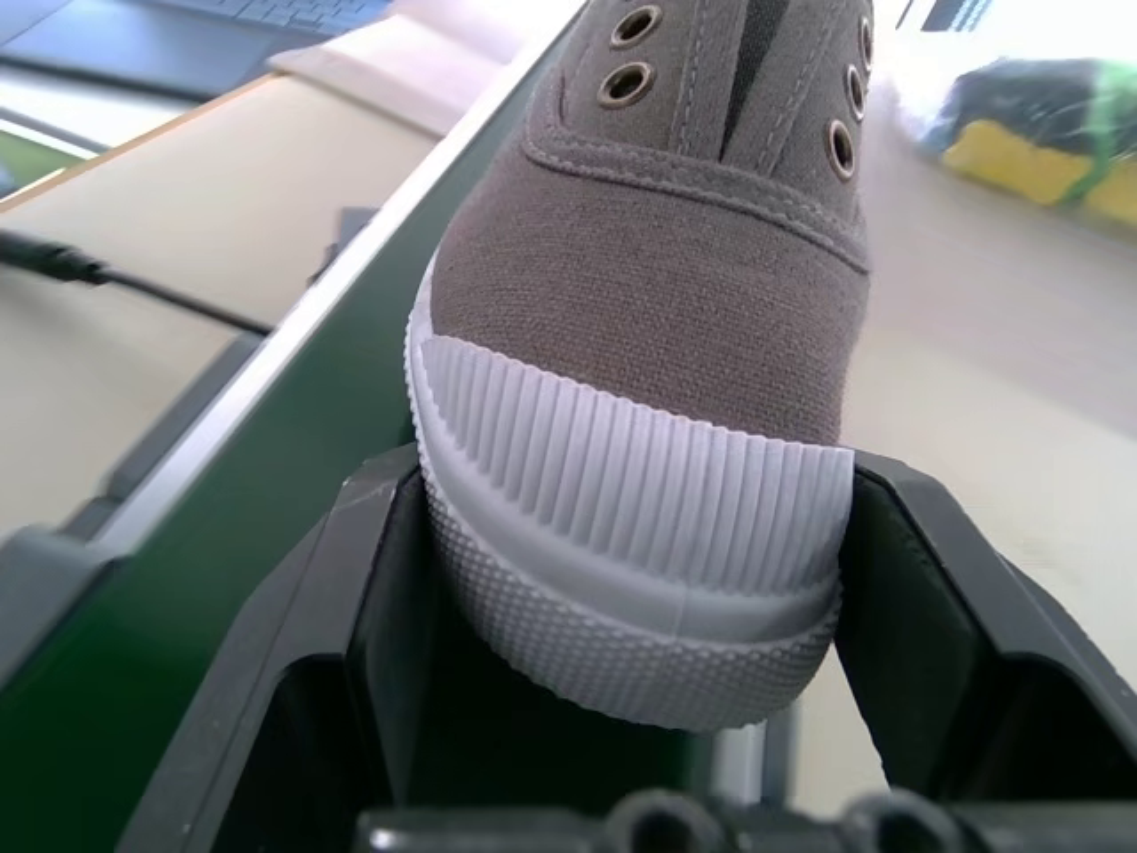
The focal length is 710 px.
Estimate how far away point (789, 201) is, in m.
0.09
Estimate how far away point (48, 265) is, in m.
0.19
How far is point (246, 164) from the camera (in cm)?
25.8
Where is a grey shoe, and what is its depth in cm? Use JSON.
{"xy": [642, 306], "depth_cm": 7.9}
